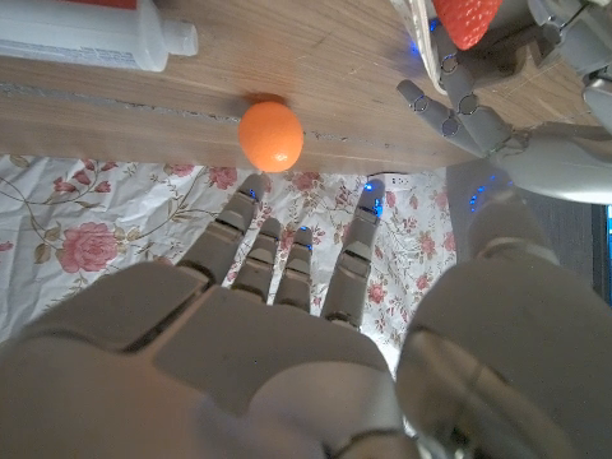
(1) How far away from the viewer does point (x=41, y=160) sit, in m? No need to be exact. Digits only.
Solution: 0.48
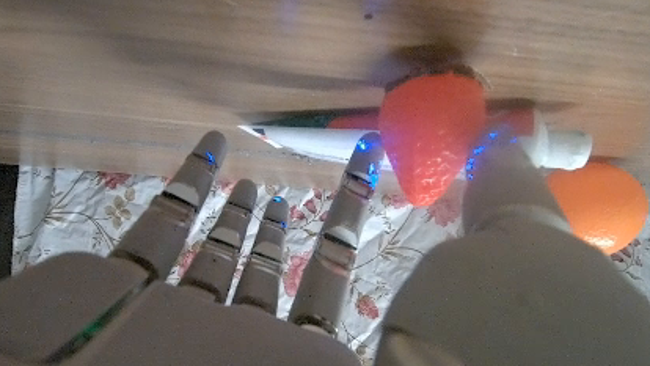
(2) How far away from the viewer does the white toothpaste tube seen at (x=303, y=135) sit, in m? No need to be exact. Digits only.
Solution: 0.21
